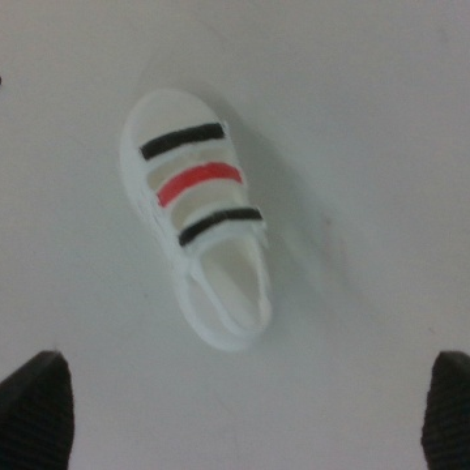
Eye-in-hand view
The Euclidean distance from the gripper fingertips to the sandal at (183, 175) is 16 centimetres.
